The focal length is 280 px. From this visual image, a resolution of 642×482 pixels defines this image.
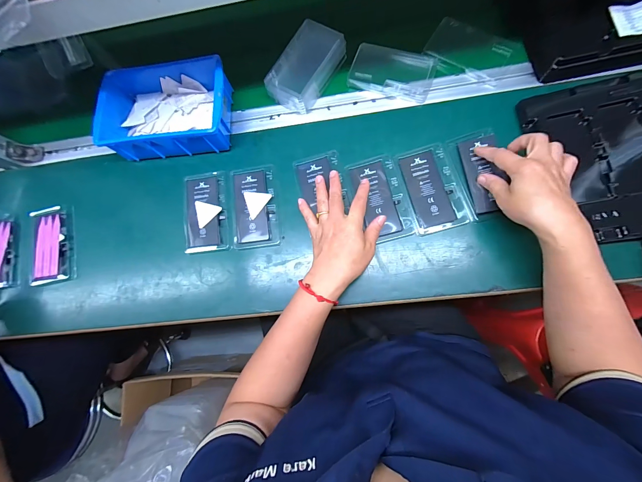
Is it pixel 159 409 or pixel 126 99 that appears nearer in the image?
pixel 126 99

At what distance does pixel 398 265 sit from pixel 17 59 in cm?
79.7

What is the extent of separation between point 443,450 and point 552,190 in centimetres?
29.6

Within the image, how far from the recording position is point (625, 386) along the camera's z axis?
275 millimetres

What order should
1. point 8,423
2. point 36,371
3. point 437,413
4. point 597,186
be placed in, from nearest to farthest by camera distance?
point 437,413 < point 597,186 < point 8,423 < point 36,371

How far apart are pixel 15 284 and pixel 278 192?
19.07 inches

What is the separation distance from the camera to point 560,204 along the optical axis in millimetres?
319

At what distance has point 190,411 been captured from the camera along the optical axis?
0.625m

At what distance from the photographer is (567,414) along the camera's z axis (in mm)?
225

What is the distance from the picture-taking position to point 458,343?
470 mm

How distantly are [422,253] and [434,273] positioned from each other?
32 mm

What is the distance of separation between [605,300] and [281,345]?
1.208 feet

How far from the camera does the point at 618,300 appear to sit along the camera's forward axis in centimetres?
31.1

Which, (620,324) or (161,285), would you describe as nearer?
(620,324)

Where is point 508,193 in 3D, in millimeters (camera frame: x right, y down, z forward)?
(232, -59, 351)

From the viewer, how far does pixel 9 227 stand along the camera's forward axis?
1.594 ft

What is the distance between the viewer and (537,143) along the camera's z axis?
0.356 m

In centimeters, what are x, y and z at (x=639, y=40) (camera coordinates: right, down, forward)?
(43.6, -27.4, 38.9)

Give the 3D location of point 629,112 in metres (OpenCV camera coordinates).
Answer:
(0.417, -0.174, 0.384)

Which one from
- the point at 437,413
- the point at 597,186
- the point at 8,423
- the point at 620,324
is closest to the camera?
the point at 437,413

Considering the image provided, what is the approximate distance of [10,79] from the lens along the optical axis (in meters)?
0.524

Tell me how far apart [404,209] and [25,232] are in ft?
2.104

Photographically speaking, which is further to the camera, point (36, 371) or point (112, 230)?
point (36, 371)
